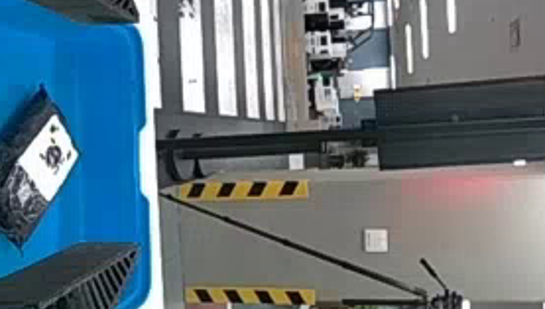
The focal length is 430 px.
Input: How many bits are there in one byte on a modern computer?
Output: Eight bits
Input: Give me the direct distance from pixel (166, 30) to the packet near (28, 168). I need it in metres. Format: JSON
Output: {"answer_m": 2.32}
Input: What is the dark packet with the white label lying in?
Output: The dark packet is lying in a blue bin.
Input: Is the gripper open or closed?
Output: It is open.
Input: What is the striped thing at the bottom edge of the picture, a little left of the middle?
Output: It is a strip of yellow and black hazard marking.
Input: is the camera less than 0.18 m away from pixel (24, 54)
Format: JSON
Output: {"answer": false}
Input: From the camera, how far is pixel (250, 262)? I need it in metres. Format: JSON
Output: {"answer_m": 2.59}
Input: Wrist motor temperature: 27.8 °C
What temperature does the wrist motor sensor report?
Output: The wrist motor sensor reports 27.8 °C.
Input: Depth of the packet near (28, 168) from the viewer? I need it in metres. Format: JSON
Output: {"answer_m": 0.38}
